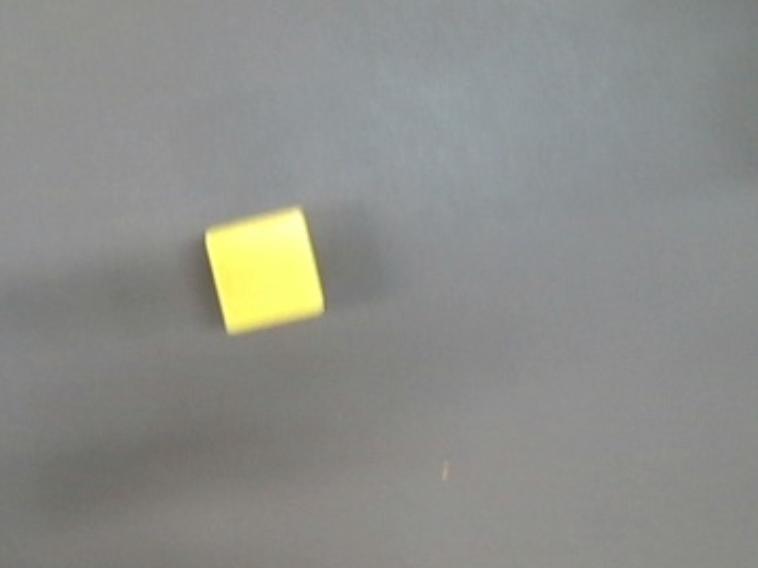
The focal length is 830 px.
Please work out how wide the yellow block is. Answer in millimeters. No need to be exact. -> Approximately 54 mm.
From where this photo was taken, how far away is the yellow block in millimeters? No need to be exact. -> Close to 401 mm.
